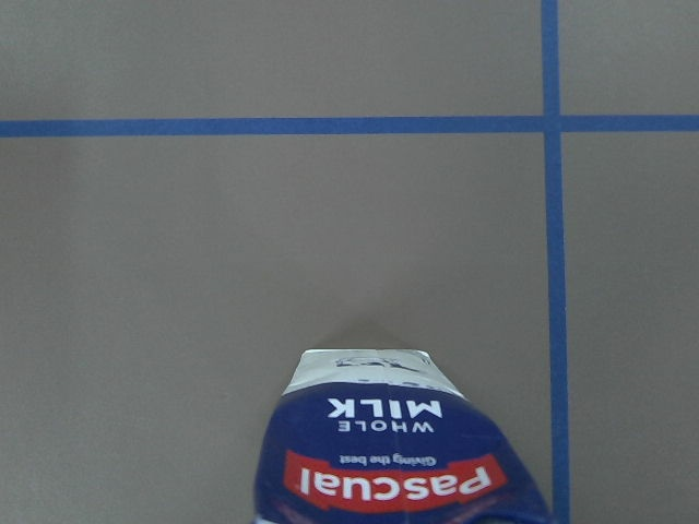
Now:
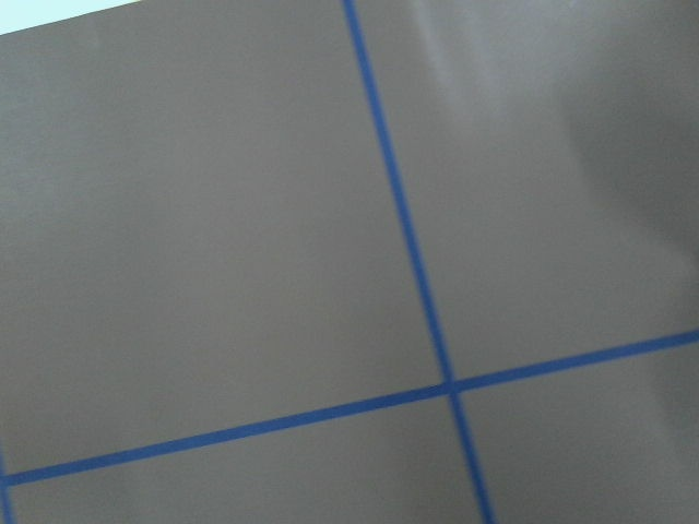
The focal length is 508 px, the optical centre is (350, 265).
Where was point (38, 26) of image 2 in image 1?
out of view
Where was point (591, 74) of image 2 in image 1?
out of view
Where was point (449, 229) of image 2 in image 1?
out of view
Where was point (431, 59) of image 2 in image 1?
out of view
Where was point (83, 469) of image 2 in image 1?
out of view
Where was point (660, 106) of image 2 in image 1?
out of view
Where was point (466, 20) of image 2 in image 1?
out of view
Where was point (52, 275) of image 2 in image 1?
out of view
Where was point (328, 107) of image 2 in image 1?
out of view
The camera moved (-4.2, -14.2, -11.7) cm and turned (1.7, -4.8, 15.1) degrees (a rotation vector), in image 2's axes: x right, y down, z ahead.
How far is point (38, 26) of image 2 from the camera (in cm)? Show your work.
Match in image 1: out of view, so can't triangulate
Depth by eye: about 45.4 cm
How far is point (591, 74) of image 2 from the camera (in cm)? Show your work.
Match in image 1: out of view, so can't triangulate
Depth by eye: about 42.4 cm
